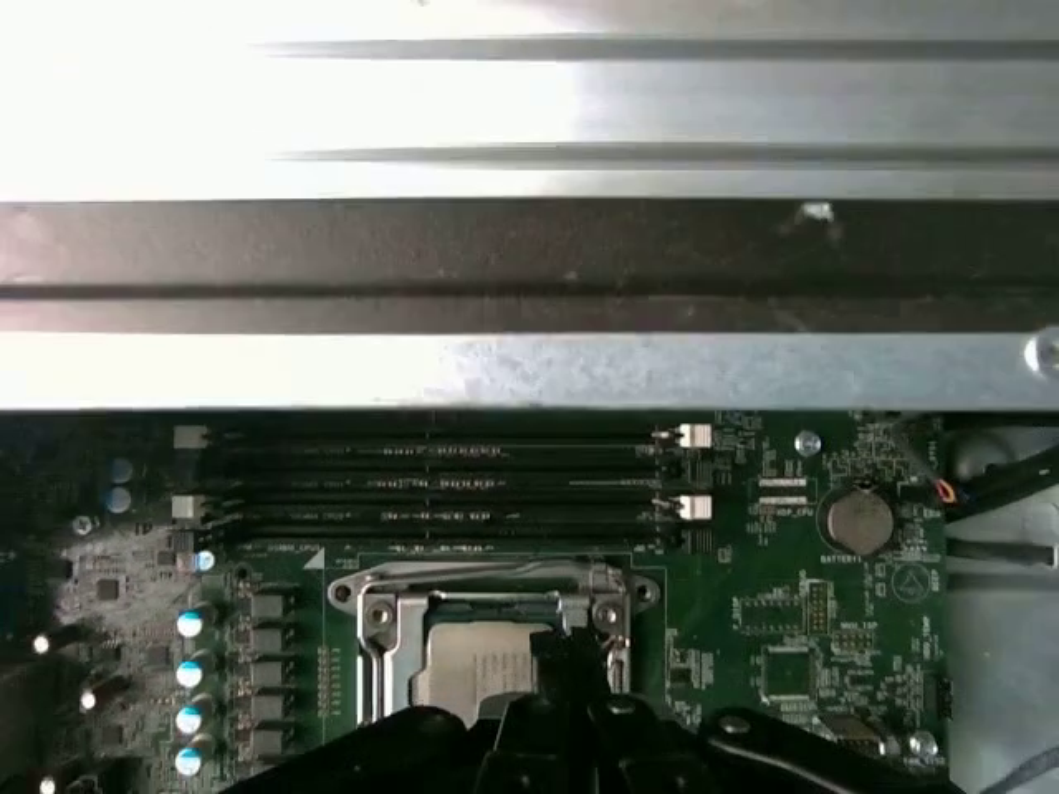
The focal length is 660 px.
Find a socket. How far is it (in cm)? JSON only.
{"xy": [479, 621], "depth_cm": 19.7}
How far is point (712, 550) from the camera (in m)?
0.205
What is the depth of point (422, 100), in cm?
23.2
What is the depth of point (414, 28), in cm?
23.1
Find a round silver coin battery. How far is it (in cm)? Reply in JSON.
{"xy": [856, 520], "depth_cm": 20.0}
